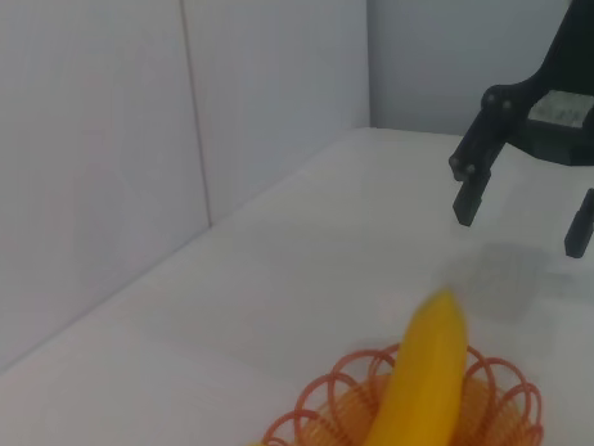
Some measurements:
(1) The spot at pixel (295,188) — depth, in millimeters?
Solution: 808 mm
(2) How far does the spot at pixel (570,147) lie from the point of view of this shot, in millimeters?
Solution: 446 mm
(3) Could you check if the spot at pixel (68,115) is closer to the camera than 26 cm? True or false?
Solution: false
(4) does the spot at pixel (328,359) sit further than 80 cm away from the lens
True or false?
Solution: false
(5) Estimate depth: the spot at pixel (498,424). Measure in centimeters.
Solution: 43 cm
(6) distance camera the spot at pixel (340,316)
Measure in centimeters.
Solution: 57 cm
